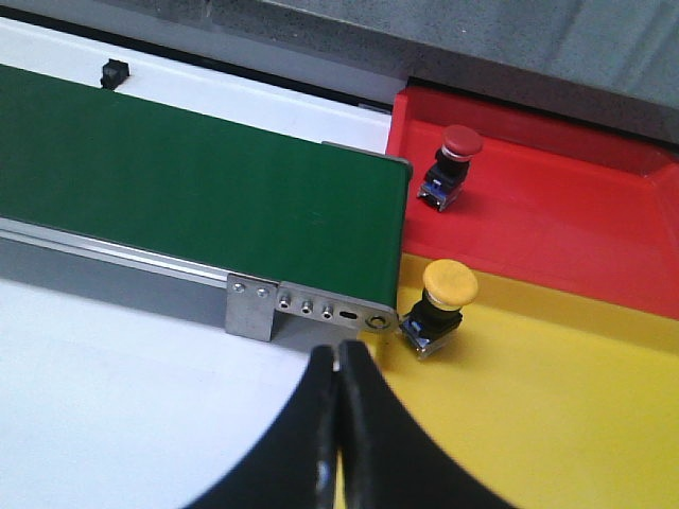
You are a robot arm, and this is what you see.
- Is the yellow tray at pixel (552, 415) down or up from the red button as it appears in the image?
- down
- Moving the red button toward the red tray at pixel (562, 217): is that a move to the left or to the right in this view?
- right
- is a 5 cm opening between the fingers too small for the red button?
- no
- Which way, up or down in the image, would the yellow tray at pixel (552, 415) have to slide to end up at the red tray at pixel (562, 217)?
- up
